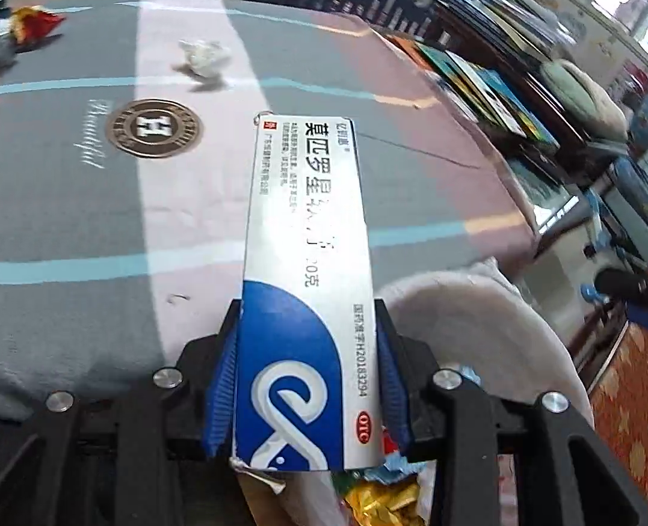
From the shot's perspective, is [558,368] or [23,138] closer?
[23,138]

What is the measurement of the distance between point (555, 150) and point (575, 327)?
0.83 metres

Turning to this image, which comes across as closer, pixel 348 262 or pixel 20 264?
pixel 348 262

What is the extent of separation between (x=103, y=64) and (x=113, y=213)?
0.20 m

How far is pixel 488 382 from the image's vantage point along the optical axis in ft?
1.14

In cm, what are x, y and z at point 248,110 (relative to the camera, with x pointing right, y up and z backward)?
(-7.2, 14.5, -32.8)

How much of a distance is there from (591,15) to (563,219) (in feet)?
11.85

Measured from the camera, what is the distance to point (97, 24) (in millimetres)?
323

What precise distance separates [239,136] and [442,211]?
0.21m

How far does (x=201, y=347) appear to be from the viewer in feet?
0.30

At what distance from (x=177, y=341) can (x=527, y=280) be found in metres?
1.24

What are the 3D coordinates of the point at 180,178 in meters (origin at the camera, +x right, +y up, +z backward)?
(-0.107, 0.062, -0.255)

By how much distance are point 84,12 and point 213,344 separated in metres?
0.51

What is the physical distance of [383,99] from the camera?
439 mm

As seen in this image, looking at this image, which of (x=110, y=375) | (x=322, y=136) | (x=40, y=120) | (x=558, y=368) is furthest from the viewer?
(x=558, y=368)

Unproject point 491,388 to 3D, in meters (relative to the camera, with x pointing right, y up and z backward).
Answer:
(0.177, -0.137, -0.348)

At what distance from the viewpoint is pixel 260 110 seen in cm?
33.4

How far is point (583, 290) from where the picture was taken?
4.138 ft

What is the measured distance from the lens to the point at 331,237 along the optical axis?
11.8 cm

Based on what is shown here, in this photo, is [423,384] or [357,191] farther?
[357,191]

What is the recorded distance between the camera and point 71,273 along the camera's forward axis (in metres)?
0.19

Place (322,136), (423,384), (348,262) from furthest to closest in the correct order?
(322,136) > (348,262) > (423,384)

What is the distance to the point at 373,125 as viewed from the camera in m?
0.39
